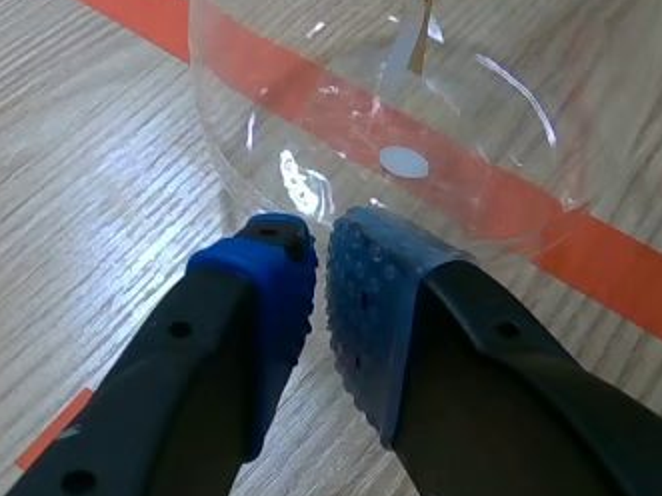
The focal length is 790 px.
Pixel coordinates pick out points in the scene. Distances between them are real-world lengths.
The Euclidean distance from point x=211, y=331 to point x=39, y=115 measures 0.12 m.
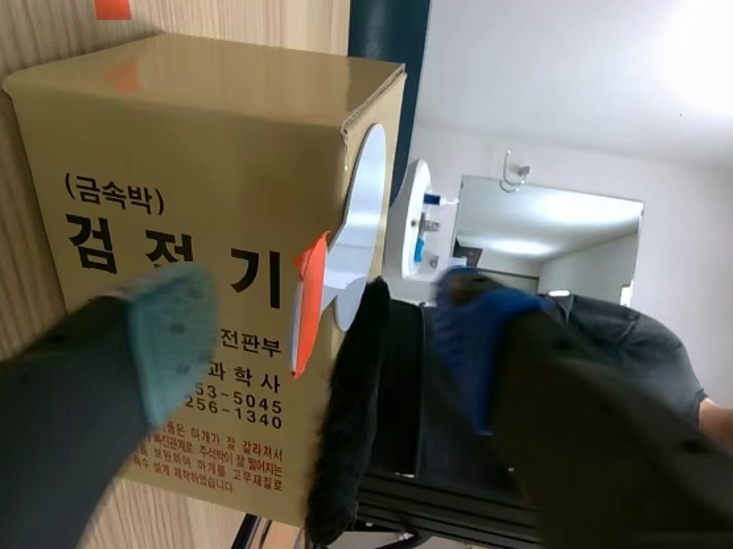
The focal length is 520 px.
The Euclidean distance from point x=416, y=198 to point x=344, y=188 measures 2.26 m.
